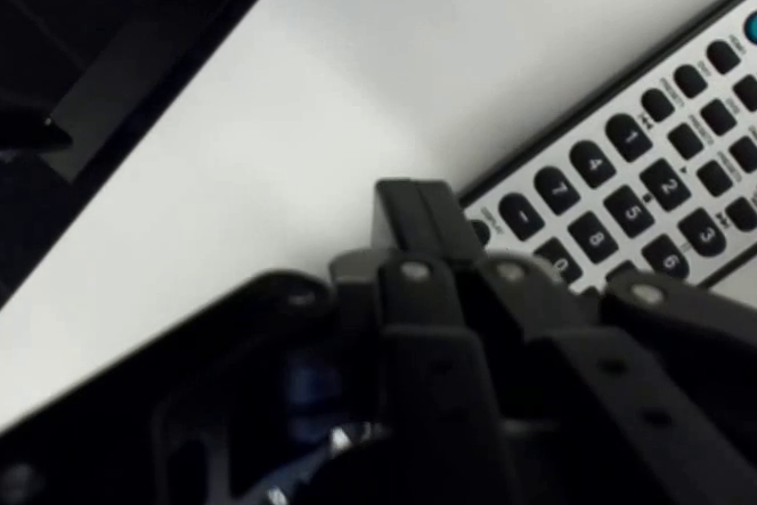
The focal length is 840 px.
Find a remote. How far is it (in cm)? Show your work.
Position in the image: (755, 115)
Endpoints: (623, 74), (753, 254)
Apparent span = √((753 − 623)² + (254 − 74)²) = 222 px
True span ≈ 5.3 cm
Distance from the camera = focal length × true span / apparent span = 840 × 5.3 / 222 = 20.1 cm
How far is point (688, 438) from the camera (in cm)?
8.4
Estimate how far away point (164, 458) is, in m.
0.09
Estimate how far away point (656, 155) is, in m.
0.20
